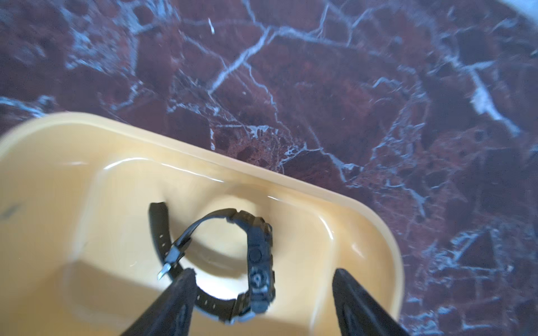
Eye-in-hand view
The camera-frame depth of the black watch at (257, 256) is 12.2 cm.
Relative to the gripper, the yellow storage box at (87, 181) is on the left.
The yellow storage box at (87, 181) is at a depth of 15.2 cm.
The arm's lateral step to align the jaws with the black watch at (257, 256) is 0.4 cm left.
